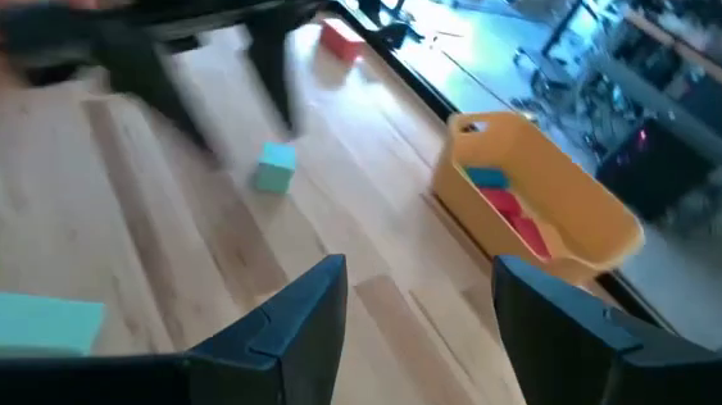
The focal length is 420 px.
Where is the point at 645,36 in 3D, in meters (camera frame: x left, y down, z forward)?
(-1.781, -1.040, 2.486)

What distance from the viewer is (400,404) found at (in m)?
0.28

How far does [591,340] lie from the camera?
0.06m

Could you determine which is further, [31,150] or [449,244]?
[449,244]

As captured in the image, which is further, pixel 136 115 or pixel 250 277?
pixel 136 115

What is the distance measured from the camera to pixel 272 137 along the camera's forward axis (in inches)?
16.59

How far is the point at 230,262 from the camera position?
309 mm

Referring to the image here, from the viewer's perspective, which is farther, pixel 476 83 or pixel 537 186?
pixel 476 83

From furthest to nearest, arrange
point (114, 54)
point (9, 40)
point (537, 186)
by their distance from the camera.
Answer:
1. point (537, 186)
2. point (114, 54)
3. point (9, 40)

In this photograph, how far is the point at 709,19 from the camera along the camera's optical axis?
2531 millimetres

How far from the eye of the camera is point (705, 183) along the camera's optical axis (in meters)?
2.38

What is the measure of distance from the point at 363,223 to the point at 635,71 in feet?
9.65

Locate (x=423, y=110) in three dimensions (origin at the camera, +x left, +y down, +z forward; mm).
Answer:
(-88, -128, 576)

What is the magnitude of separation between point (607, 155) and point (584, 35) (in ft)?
4.69

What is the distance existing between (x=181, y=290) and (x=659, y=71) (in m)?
3.11

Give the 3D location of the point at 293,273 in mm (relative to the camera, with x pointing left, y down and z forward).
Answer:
(51, 54, 321)

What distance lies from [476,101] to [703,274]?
167.3cm

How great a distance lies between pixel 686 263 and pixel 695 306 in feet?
1.18

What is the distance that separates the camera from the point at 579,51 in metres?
3.42

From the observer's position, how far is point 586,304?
73mm

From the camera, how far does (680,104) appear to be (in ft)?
7.97

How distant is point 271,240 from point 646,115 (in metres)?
2.74

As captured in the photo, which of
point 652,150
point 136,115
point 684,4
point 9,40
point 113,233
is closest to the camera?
point 9,40
